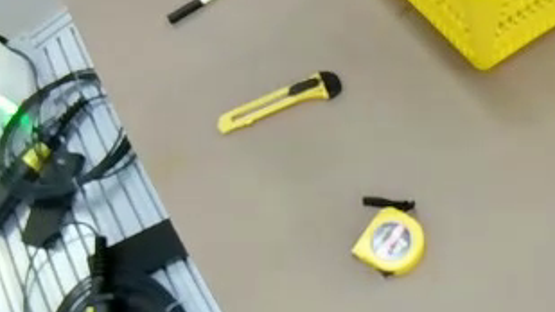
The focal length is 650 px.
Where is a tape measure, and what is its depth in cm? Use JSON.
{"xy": [392, 244], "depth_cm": 61.7}
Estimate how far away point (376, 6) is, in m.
0.75
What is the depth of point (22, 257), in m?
0.87
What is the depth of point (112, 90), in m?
0.77
